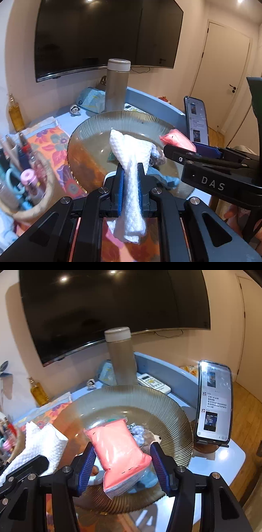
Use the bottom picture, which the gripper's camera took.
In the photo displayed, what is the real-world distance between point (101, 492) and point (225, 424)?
0.25m

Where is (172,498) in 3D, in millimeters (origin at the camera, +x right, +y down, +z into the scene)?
(75, 164, 155)

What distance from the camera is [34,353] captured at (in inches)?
13.28

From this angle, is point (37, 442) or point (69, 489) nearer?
point (69, 489)

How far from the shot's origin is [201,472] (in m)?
0.18

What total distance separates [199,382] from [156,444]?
0.17 metres

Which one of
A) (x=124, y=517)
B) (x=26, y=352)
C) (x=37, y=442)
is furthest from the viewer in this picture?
(x=26, y=352)

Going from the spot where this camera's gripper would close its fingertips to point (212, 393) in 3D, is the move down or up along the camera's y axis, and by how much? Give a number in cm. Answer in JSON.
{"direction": "up", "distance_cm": 6.7}

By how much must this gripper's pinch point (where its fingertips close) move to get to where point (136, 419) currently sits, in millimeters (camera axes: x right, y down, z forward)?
(21, -3, 184)

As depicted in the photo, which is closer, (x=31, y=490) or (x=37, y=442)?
(x=31, y=490)

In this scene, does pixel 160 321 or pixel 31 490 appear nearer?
pixel 31 490

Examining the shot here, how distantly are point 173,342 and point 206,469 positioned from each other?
2.238 ft

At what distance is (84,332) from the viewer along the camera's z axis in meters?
0.33

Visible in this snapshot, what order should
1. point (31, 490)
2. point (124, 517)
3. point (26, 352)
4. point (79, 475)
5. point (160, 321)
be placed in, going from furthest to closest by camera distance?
1. point (160, 321)
2. point (26, 352)
3. point (124, 517)
4. point (79, 475)
5. point (31, 490)

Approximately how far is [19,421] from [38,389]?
177 millimetres

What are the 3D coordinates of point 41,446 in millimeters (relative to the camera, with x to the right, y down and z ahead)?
(-95, 46, 101)

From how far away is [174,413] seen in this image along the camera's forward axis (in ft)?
0.80

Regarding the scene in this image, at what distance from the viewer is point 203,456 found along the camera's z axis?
8.15 inches

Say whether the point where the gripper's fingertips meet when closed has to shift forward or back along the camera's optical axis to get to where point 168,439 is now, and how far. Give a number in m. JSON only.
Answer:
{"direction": "forward", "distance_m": 0.124}

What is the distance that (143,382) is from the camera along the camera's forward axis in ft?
1.35

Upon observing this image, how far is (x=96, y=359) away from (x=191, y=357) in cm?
70.0

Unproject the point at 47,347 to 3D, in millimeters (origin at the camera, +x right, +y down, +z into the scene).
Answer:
(-248, -169, 288)

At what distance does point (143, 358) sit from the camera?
438 mm

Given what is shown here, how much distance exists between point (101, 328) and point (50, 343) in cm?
16.9

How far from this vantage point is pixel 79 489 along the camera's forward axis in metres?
0.06

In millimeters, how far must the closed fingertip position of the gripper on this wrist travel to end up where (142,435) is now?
100

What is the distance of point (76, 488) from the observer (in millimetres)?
57
